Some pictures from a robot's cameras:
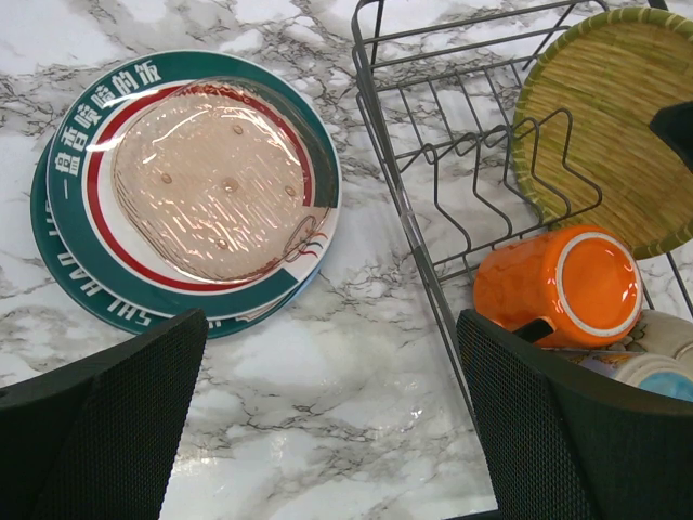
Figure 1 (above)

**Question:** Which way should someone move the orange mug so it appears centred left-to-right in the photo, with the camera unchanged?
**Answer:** left

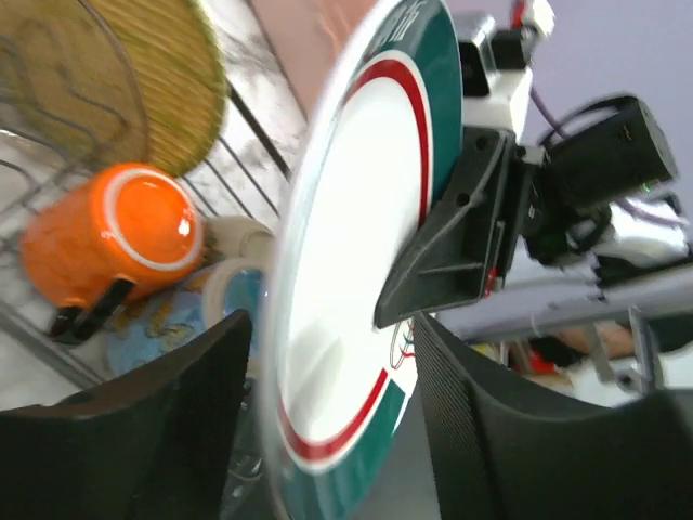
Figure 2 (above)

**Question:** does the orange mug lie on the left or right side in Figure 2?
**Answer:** left

